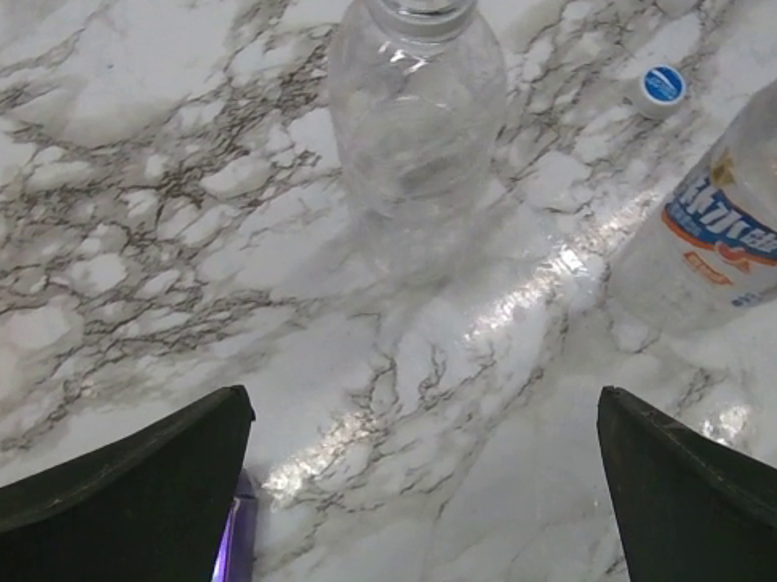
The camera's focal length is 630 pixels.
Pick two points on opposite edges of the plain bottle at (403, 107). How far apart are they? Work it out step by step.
Physical size ≈ 6.2 cm
Endpoints: (328, 107), (506, 107)
Apparent size = 506 - 328 = 178 px
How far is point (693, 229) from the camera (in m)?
0.262
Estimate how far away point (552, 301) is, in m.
0.359
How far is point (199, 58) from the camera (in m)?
0.382
